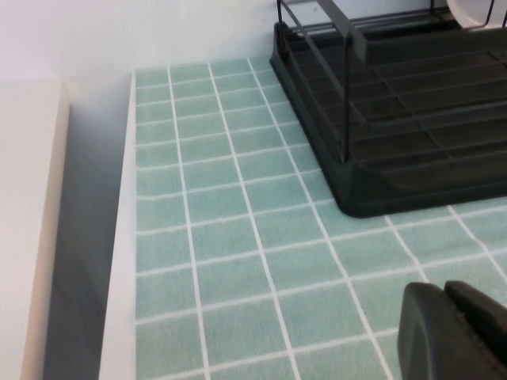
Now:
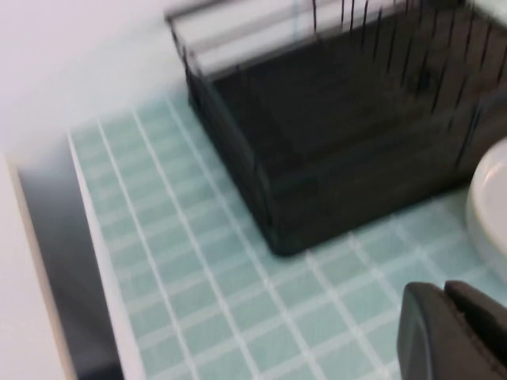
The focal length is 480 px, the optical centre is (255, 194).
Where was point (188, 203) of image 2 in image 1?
[246, 148]
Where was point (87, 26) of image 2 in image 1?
out of view
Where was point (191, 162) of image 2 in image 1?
[260, 112]
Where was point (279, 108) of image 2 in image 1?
[377, 76]
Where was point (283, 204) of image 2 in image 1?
[367, 157]
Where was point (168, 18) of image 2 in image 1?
out of view
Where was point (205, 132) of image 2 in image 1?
[284, 89]
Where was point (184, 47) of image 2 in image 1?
out of view
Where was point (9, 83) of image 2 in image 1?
out of view
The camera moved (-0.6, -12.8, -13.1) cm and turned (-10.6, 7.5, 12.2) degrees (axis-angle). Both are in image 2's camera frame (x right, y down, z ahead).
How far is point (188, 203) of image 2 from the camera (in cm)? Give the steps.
Match in image 1: (246, 148)
Lens distortion: small
With the camera's turn undone = (246, 148) rotated by (10.6, -7.5, -12.2) degrees = (162, 65)
Parallax in y = 65 - 203 = -138 px
Pixels from centre = 65 - 194 = -129 px
Depth = (focal length · move down - pixels from centre · move ahead) / parallax = (480 · (-12.8) - (-129) · (-13.1)) / (-138) = (-6144 - 1689.9) / (-138) = -7833.9 / (-138) = 56.8 cm
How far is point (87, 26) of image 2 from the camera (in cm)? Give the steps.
Match in image 1: out of view, so can't triangulate
Depth ≈ 57.6 cm
